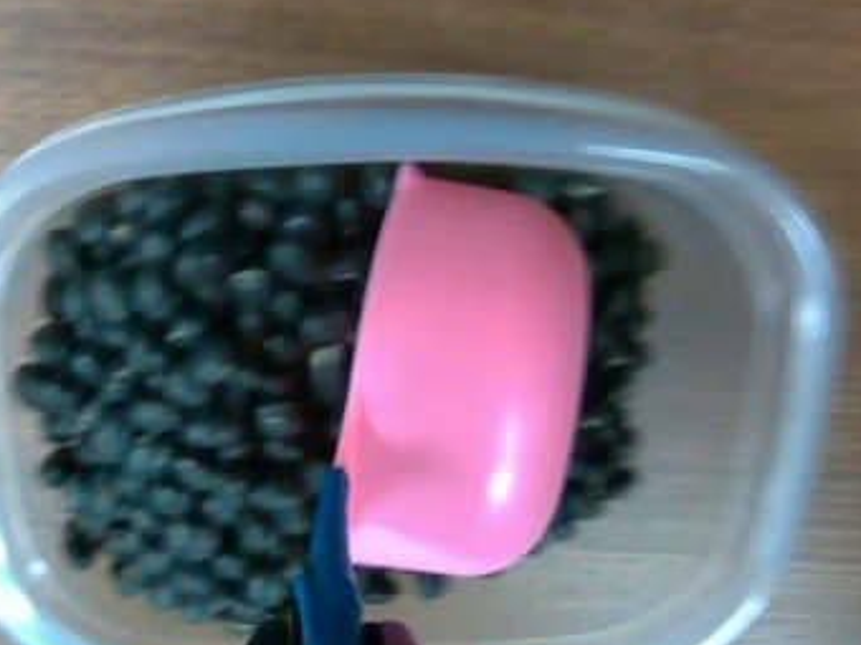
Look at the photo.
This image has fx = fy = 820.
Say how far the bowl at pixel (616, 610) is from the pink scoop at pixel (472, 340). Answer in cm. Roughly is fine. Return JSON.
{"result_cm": 15}
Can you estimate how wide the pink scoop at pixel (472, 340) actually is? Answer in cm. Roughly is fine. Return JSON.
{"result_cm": 4}
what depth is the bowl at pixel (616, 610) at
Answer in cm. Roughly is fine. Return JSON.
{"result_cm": 25}
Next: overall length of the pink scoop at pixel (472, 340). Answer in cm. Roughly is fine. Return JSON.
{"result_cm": 7}
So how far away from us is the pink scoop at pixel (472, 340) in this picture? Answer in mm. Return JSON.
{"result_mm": 138}
